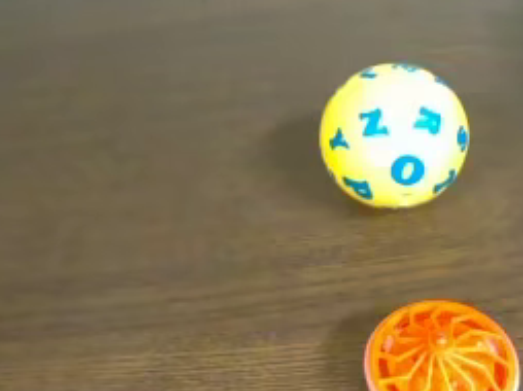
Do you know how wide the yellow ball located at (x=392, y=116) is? About 6.2 centimeters.
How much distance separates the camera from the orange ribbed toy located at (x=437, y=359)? About 22.5 centimeters.
